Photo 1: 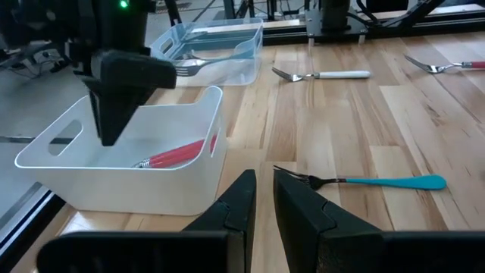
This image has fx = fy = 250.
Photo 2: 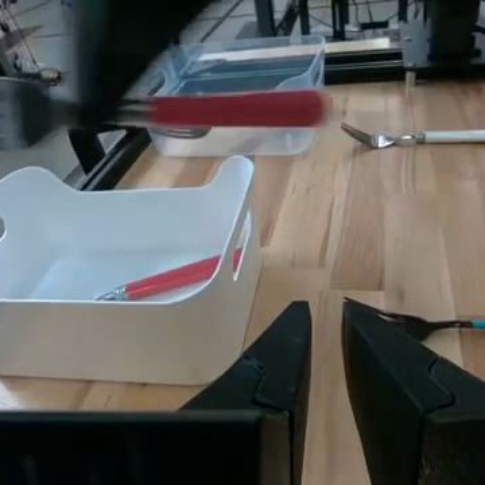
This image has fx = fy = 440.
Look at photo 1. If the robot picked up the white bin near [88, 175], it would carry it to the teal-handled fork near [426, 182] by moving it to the right in the frame.
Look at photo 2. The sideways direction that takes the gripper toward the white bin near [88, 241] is left.
